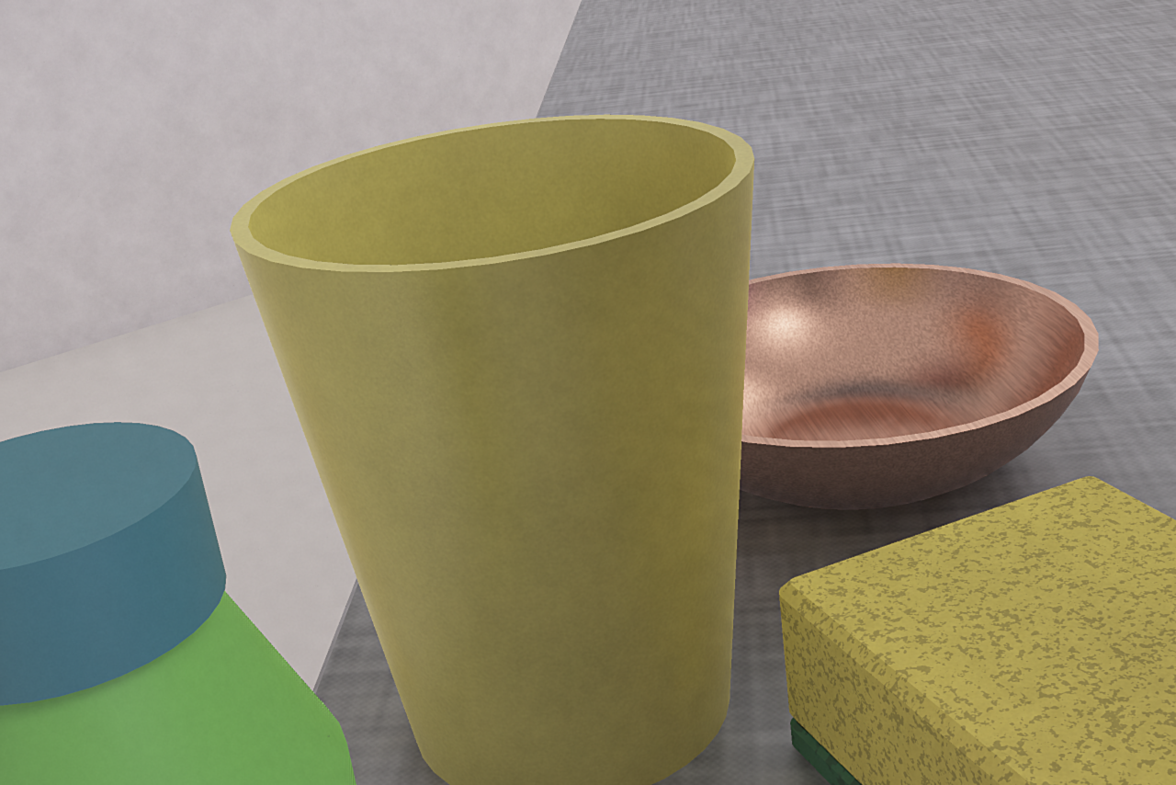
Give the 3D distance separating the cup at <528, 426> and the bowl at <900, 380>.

19.6 cm

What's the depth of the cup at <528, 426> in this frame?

23.0 cm

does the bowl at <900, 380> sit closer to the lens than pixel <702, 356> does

no

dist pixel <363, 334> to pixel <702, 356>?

5.3 cm

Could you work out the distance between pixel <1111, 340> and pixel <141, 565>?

34.8 cm

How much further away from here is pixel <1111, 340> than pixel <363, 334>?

20.0 cm

